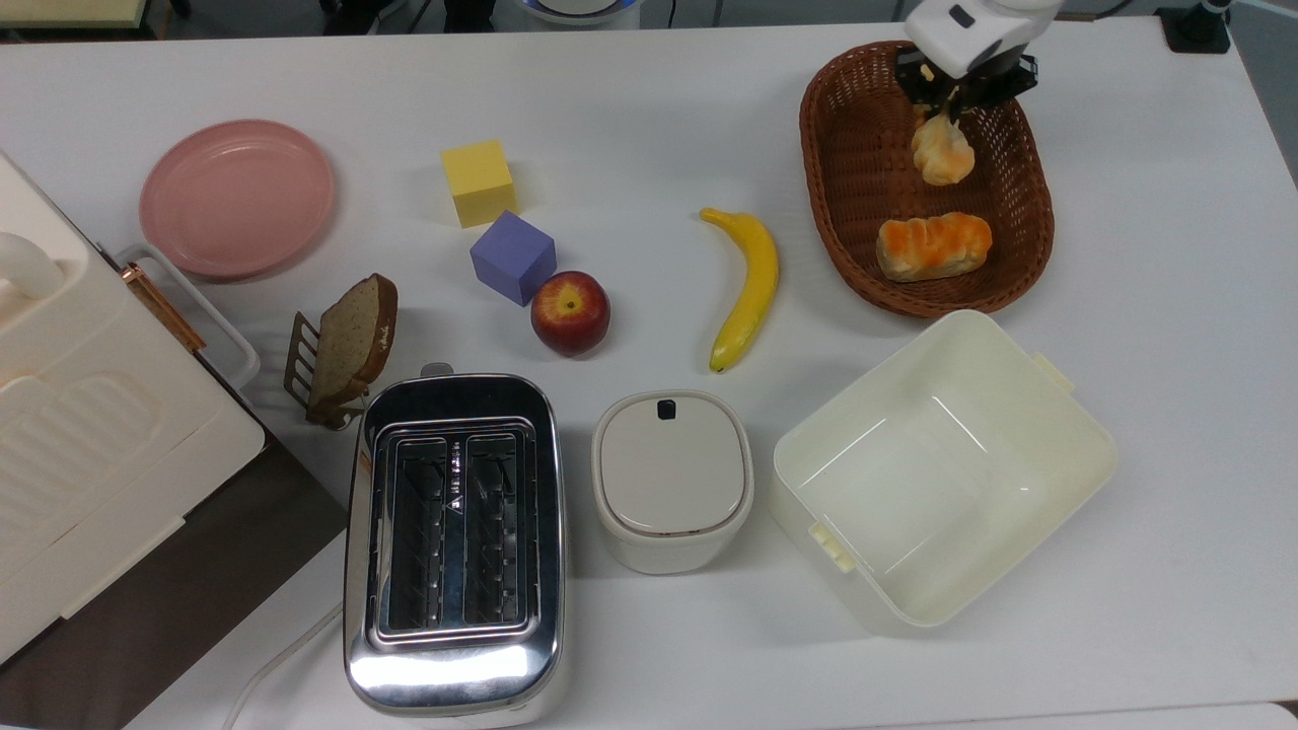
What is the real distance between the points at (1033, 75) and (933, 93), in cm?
8.9
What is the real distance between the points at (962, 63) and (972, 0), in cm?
4.9
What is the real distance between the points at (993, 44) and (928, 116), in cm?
19.3
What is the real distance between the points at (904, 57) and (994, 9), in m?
0.138
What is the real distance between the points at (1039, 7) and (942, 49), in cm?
7.6
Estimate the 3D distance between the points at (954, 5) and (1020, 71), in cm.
15.7
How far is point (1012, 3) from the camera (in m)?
0.693
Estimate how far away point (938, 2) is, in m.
0.716
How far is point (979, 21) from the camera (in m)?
0.707
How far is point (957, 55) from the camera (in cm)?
71.0
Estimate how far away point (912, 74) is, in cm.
84.2
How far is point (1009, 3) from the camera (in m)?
0.694
